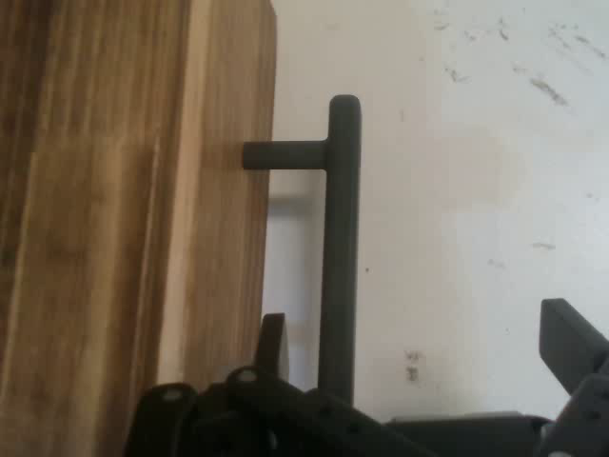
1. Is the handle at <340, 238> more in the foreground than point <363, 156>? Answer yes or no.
Yes.
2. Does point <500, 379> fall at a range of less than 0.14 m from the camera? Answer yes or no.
No.
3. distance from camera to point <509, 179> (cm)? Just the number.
31.3
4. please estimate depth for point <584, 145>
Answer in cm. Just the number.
30.9
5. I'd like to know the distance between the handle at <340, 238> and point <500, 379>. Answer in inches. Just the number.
4.4
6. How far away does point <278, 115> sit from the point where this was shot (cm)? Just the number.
34.4
